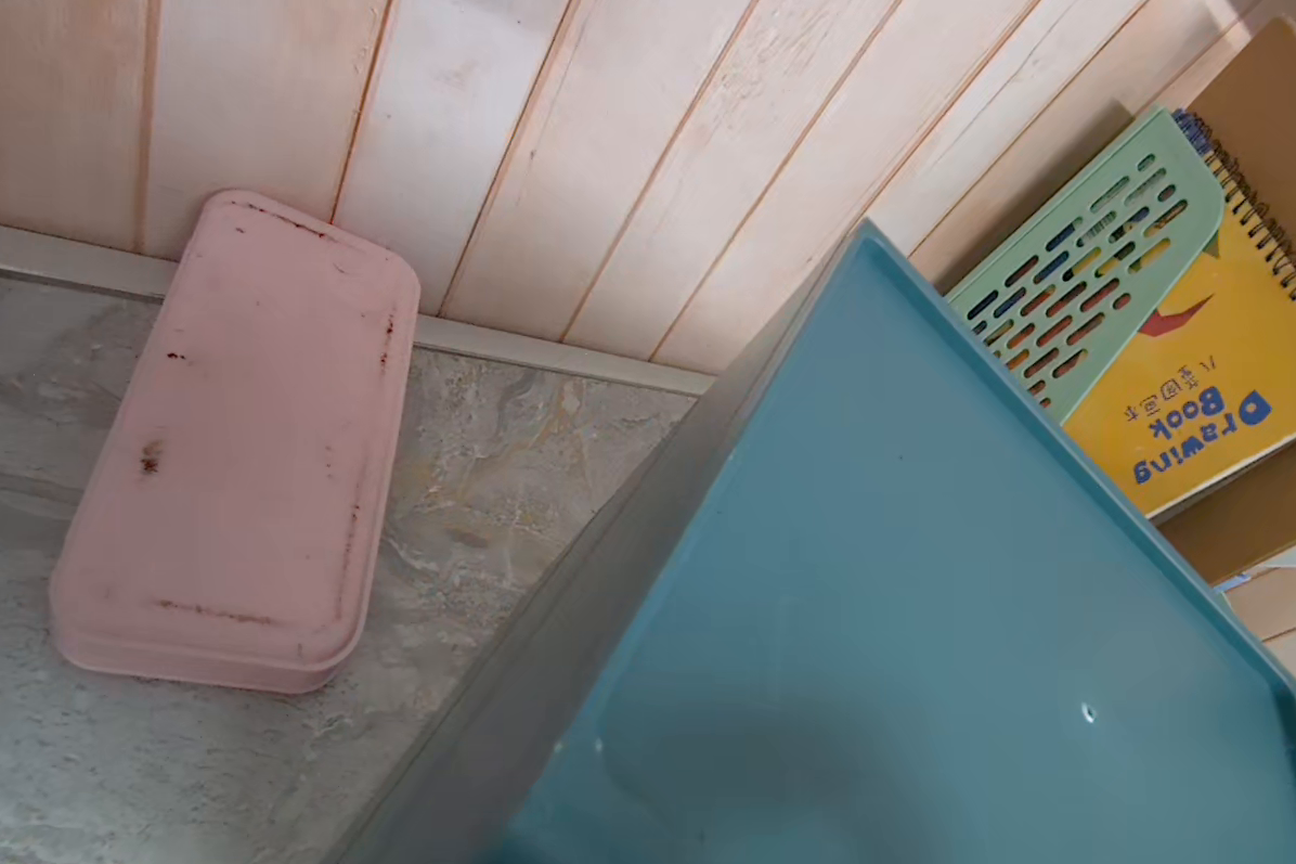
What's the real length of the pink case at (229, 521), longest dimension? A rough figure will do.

20 cm.

